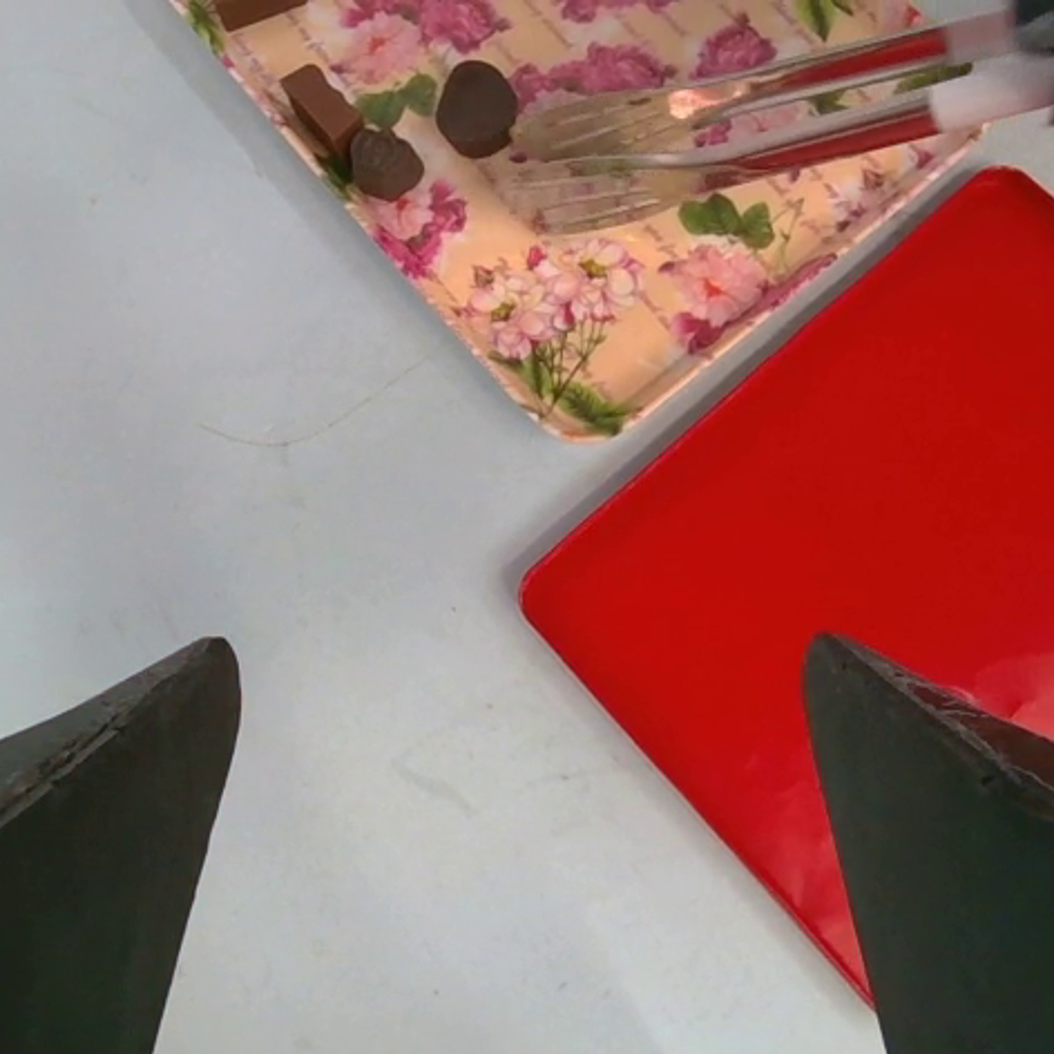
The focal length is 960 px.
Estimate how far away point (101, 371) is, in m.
0.379
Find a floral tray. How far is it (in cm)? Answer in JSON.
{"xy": [595, 318], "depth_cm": 36.4}
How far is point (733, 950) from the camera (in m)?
0.326
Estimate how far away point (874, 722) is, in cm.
11.9
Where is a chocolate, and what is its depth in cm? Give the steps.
Location: (476, 110)
Opposite edges: (463, 155), (491, 68)
Size in pixels = √((491 - 463)² + (155 - 68)²) = 91 px
True size ≈ 3.3 cm
Depth = focal length · true size / size in pixels = 960 · 3.3 / 91 = 34.8 cm
